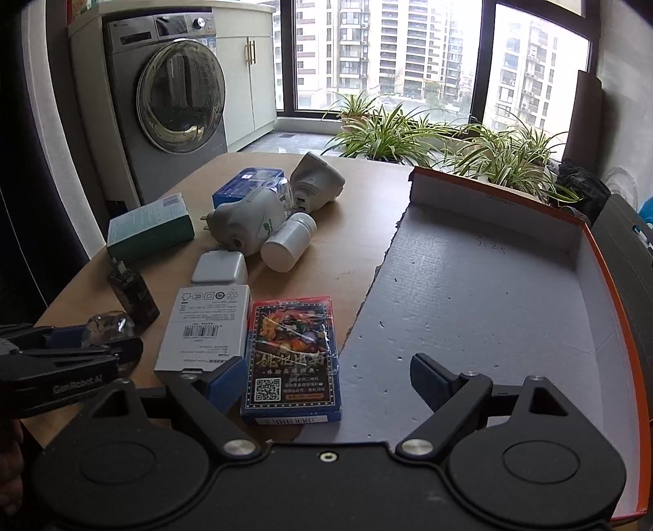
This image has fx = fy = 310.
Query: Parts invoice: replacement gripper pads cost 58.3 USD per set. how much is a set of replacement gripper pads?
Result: 58.3 USD
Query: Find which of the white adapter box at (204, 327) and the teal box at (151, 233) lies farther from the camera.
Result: The teal box.
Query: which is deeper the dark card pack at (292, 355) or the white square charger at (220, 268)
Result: The white square charger is further away.
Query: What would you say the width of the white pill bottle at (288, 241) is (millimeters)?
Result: 29 millimeters wide.
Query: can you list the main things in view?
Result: A table with small boxes, a white bottle, a dark bottle and a large open tray-like box, plus a washing machine, a cabinet, green plants, windows and black gripper parts.
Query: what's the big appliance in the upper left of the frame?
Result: It's a grey front-loading washing machine.
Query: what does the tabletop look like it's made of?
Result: Light wood or wood laminate
